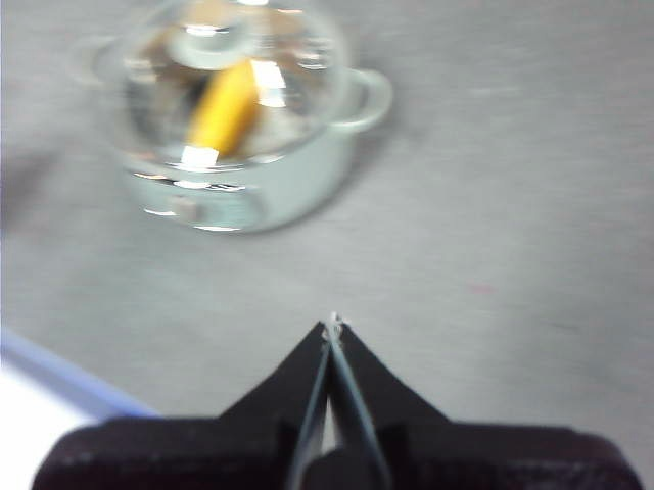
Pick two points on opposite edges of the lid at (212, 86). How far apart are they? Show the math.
Real size ≈ 22.6 cm
Opposite edges: (105, 86), (343, 86)
Size in the image = 343 - 105 = 238 px
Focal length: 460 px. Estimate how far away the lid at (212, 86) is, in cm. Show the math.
Depth = focal length · real size / size in the image = 460 · 22.6 / 238 = 43.7 cm
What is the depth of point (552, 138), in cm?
55.9
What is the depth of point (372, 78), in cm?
44.5
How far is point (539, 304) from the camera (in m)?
0.473
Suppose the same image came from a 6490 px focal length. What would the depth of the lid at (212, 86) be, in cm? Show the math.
Depth = focal length · real size / size in the image = 6490 · 22.6 / 238 = 616.3 cm
